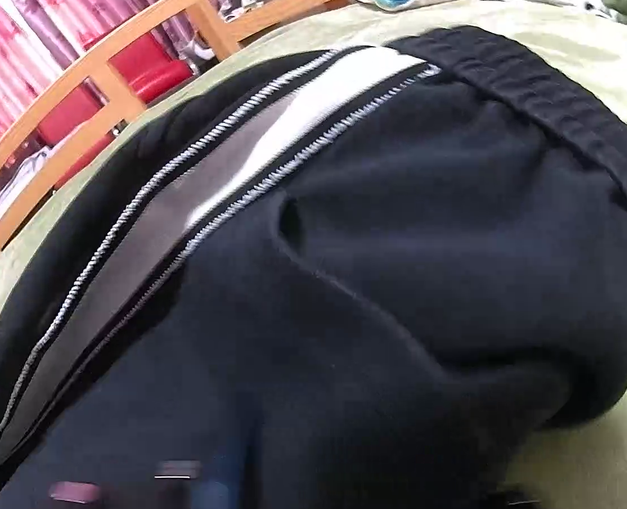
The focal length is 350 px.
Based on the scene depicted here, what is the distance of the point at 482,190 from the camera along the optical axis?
0.280 feet

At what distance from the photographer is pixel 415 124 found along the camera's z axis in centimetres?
10.3

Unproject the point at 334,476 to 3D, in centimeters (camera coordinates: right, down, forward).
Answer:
(0.6, 5.0, 6.8)

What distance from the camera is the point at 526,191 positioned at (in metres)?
0.08

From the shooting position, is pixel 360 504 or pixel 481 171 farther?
pixel 481 171

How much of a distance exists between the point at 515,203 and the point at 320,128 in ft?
0.22

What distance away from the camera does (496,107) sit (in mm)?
93

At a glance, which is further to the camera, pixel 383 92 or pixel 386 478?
pixel 383 92

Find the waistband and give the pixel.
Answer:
(587, 119)

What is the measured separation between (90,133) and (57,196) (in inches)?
6.77

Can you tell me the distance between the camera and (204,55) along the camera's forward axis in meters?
1.40

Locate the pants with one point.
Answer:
(402,299)

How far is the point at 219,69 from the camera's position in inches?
26.47

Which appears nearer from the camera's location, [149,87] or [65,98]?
[65,98]

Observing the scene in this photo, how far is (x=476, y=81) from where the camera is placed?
9.9 cm

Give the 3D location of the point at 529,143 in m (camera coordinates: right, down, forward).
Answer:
(0.062, -0.035, 0.083)

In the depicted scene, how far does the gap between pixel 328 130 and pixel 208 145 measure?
0.05 meters

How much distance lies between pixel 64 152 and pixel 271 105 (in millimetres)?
833

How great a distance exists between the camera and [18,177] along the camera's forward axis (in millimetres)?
1312
